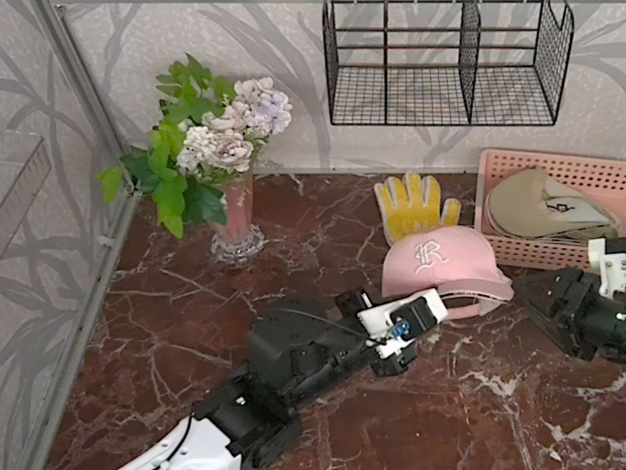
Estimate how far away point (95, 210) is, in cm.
117.4
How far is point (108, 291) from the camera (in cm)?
107.0
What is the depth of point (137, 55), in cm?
106.7
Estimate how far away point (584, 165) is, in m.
1.151
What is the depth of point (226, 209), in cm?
87.7
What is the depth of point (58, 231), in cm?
104.4
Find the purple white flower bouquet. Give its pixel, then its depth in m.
(210, 131), 0.852 m
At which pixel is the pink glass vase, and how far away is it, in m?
(238, 241), 1.086 m
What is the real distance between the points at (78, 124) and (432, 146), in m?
0.637
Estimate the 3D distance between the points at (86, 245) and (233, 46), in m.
0.450
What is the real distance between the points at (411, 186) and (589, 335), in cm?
55.0
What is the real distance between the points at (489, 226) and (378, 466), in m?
0.414
